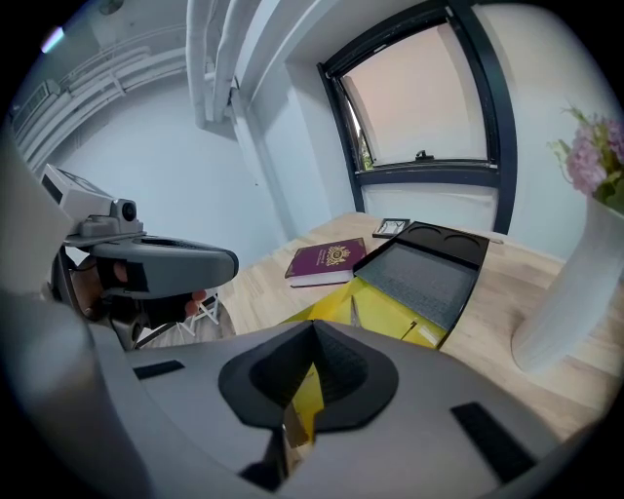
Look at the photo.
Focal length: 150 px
At what distance from the camera does the spot at pixel 430,231 appear? Measure in millimetres.
310
What's the z-distance of the spot at pixel 236,138 from the camera? Measure in millimetres.
1329
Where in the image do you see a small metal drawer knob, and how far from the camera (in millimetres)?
not in view
